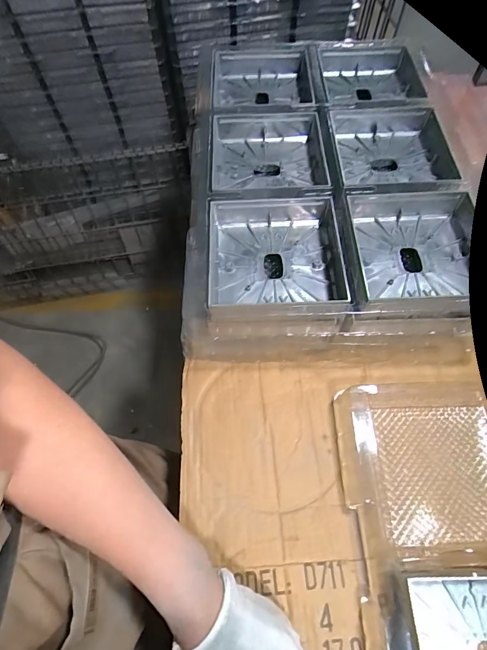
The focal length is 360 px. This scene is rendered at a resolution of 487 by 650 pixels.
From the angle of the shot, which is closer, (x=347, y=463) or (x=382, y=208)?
(x=347, y=463)

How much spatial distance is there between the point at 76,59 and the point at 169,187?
0.35 m

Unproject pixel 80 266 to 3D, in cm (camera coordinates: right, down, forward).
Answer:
(-57.6, -20.7, 128.2)

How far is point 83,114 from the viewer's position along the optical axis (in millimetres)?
1003

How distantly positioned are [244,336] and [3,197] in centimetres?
100.1

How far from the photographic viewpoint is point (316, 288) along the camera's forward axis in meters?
0.39

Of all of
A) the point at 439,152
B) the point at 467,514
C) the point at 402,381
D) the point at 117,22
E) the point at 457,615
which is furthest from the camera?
the point at 117,22

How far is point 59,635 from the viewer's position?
263 millimetres

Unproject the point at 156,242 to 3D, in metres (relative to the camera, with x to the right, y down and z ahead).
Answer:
(-0.288, -0.273, 1.197)

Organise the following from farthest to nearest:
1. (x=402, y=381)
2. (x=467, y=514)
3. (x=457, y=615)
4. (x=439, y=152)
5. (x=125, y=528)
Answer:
(x=439, y=152) → (x=402, y=381) → (x=467, y=514) → (x=457, y=615) → (x=125, y=528)

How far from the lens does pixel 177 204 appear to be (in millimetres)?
1045

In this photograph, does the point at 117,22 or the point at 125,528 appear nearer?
the point at 125,528

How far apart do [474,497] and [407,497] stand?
67 mm

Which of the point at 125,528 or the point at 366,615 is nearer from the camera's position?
the point at 125,528

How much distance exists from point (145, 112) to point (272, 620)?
1158 millimetres

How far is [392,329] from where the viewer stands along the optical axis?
14.63 inches

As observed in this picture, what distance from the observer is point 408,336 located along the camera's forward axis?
393mm

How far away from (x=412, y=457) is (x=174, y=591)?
26.7 centimetres

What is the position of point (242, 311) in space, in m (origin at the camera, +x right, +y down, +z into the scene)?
(-0.001, -0.013, 0.343)

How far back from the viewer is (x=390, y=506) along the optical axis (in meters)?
0.36

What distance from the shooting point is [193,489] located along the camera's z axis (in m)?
0.37

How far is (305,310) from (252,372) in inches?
4.81

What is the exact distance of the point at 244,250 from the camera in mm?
407
